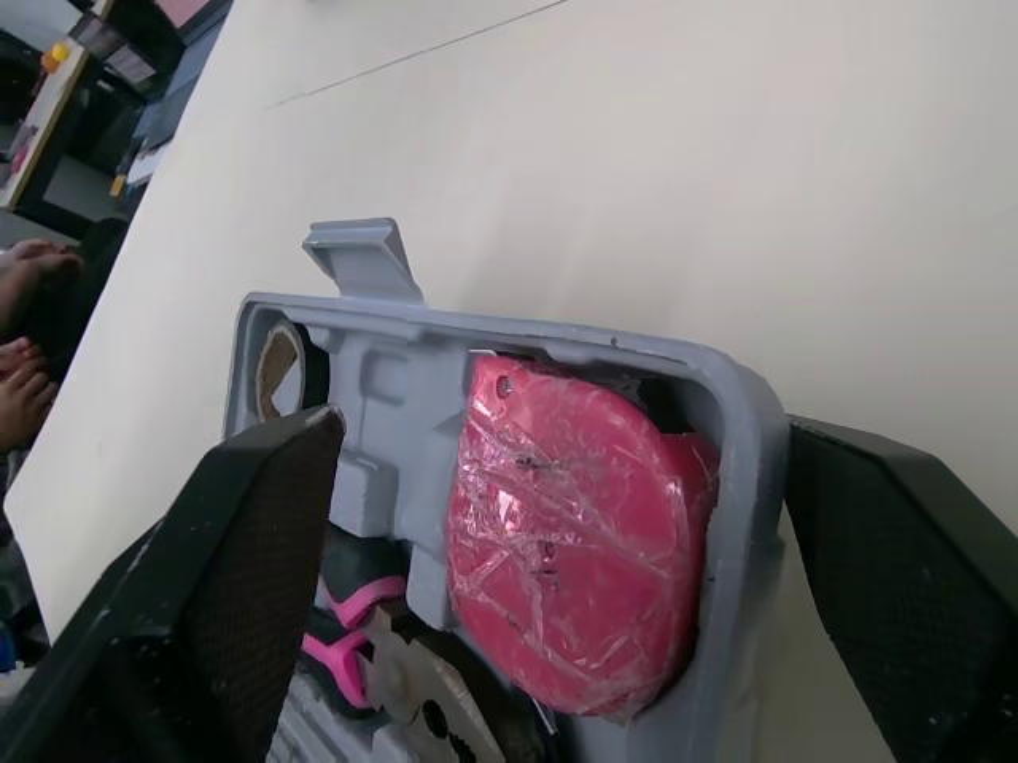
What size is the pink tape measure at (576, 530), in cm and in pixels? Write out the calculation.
Actual span ≈ 5.3 cm
Edges: (549, 704), (600, 387)
Span in the image = sqrt((600 - 549)^2 + (704 - 387)^2) = 321 px
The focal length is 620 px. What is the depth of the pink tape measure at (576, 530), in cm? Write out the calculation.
Distance = focal length * actual span / span in the image = 620 * 5.3 / 321 = 10.2 cm
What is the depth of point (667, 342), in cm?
8.6
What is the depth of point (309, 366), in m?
0.181
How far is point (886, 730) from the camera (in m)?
0.070
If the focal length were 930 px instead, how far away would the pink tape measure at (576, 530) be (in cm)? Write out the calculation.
Distance = focal length * actual span / span in the image = 930 * 5.3 / 321 = 15.4 cm
